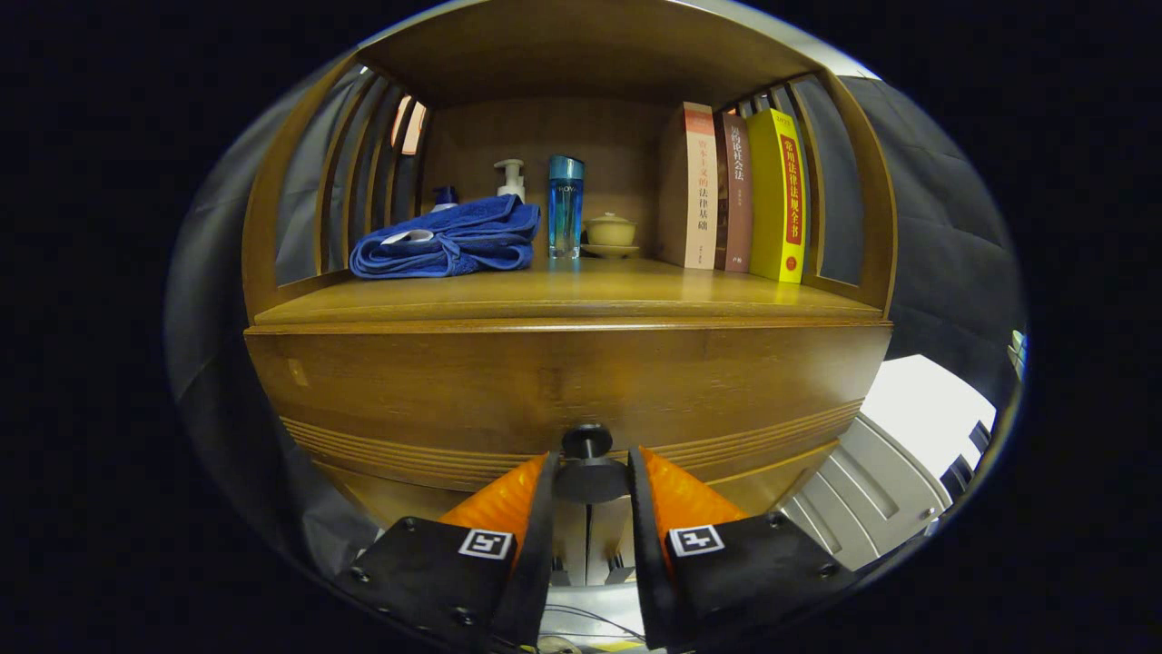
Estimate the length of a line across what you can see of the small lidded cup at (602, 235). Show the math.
Real span ≈ 7.4 cm
Edges: (585, 235), (635, 235)
Span in the image = 635 - 585 = 50 px
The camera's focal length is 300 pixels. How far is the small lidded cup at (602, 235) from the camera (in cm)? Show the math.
Distance from the camera = focal length × real span / span in the image = 300 × 7.4 / 50 = 44.4 cm
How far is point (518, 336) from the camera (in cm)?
14.3
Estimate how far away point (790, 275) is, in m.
0.299
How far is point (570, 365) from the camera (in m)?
0.151
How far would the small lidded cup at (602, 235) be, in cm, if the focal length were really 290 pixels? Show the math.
Distance from the camera = focal length × real span / span in the image = 290 × 7.4 / 50 = 42.9 cm
